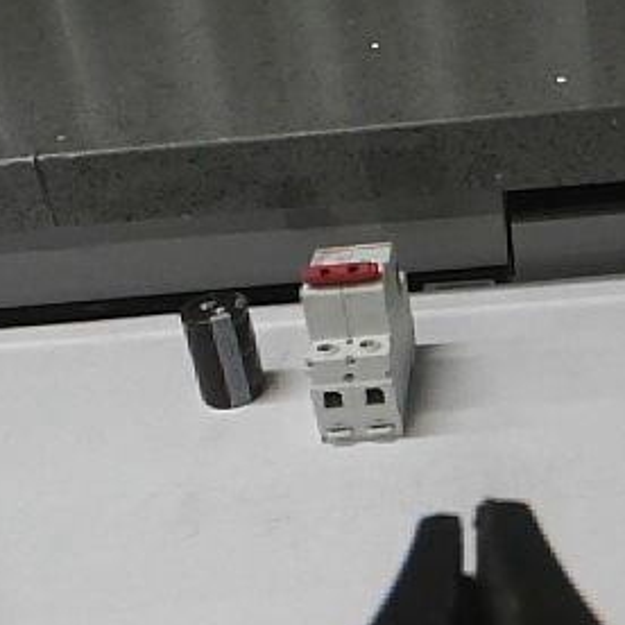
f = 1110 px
The dark cylinder @ (216, 318): how wide in inches?
Answer:
1.1 inches
what depth is the dark cylinder @ (216, 318) at
I need it in inches.
Answer:
19.2 inches
I need the length of the dark cylinder @ (216, 318). I need it in inches.
Answer:
2.0 inches
